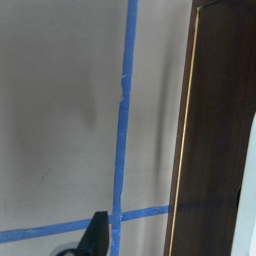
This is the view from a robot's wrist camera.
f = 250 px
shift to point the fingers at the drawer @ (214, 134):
3.9 centimeters right, then 4.5 centimeters up.
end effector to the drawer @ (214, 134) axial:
6.8 centimeters.
